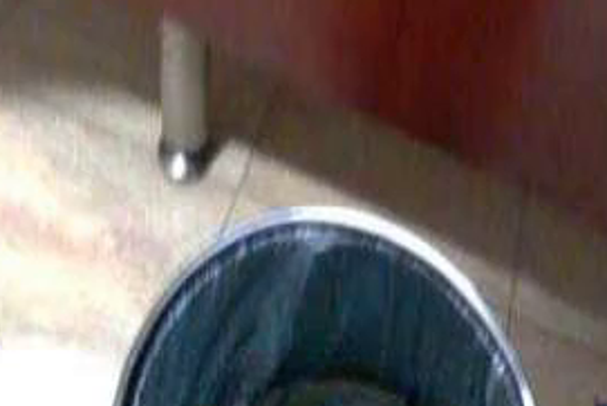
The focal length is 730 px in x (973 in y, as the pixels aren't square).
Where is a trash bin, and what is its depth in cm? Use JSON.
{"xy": [321, 348], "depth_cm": 49.5}
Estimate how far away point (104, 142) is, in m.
0.719
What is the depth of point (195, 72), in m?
0.665
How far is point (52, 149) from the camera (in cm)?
70.3
